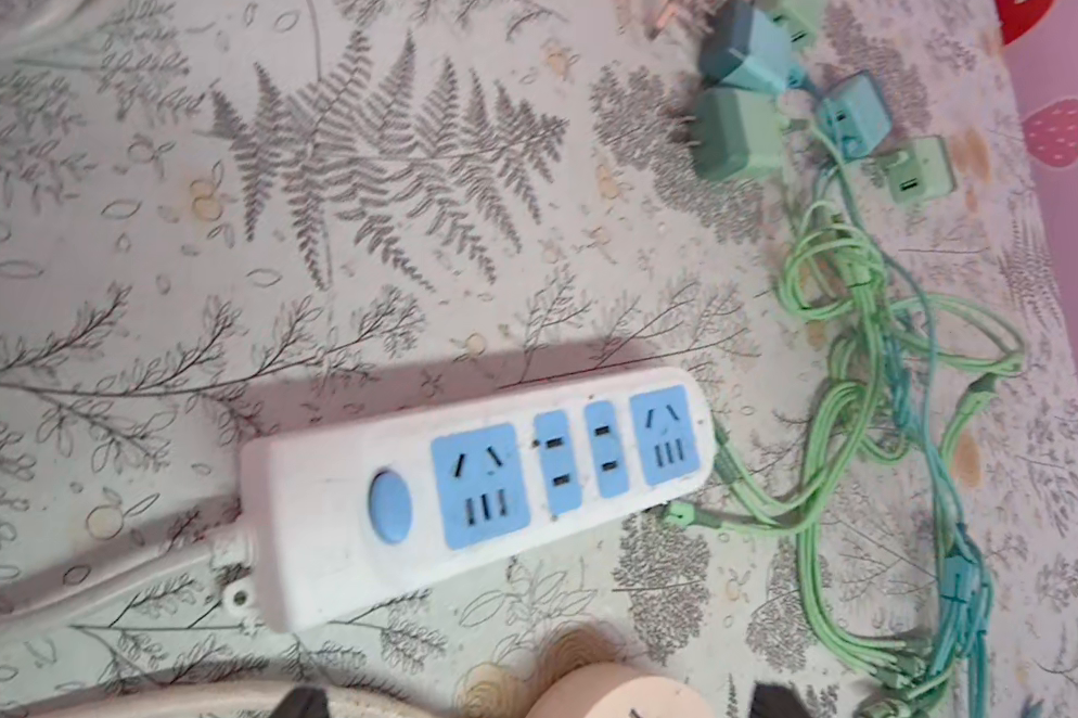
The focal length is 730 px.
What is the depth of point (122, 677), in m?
0.200
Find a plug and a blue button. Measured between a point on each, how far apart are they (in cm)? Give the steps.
Plug: pixel (743, 56), depth ≈ 39.6 cm
Blue button: pixel (389, 490), depth ≈ 22.2 cm
Difference in the image plane ≈ 23.8 cm
Depth difference = 39.6 - 22.2 = 17.4 cm
Distance = √(difference in the image plane² + depth difference²) = √(23.8² + 17.4²) = 29.5 cm
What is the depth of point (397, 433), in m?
0.230
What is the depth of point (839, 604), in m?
0.391
